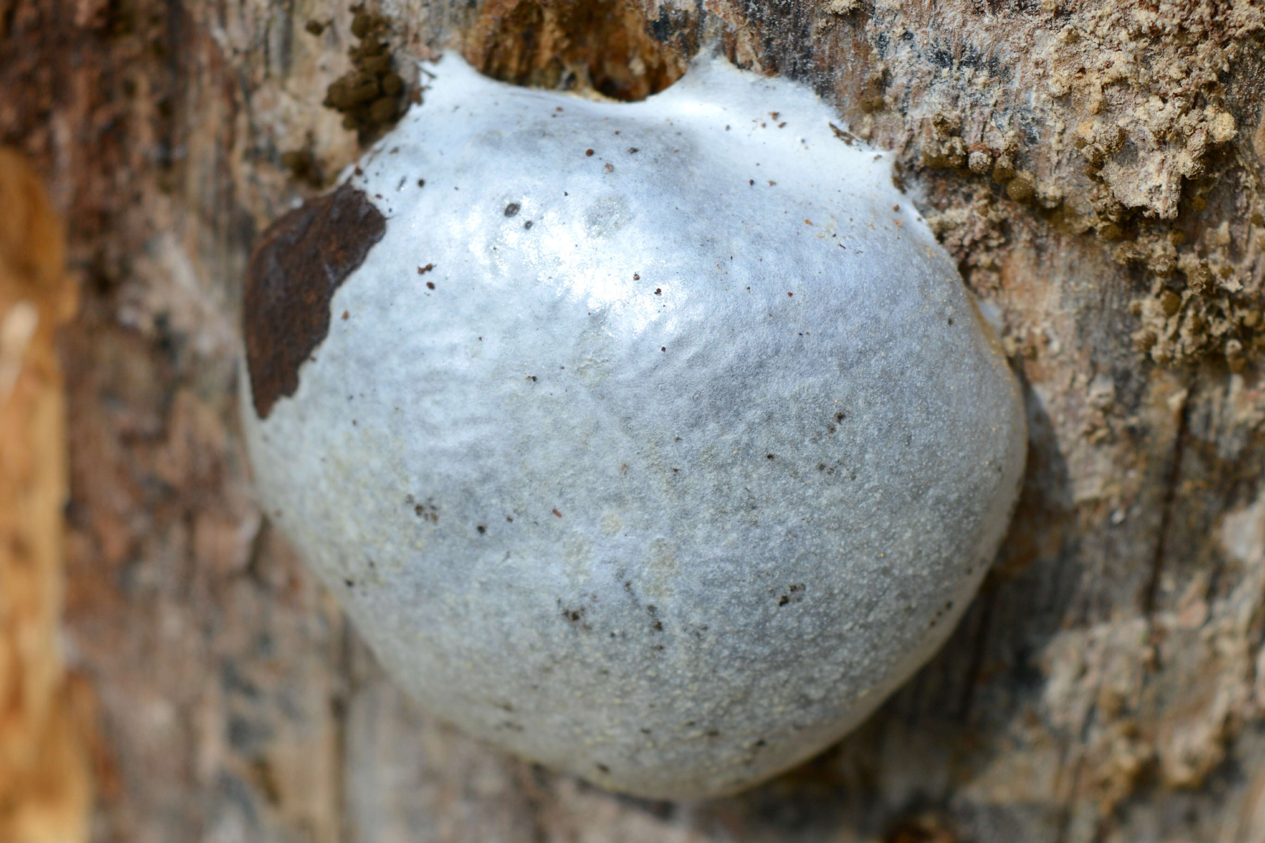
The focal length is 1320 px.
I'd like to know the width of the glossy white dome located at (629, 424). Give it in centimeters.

~4.7 centimeters

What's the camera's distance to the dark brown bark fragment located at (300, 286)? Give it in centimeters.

~8.3 centimeters

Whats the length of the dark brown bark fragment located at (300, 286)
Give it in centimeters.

~1.5 centimeters

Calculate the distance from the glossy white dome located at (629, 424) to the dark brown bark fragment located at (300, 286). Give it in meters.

~0.024 meters

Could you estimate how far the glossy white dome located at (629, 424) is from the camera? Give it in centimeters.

~7.5 centimeters

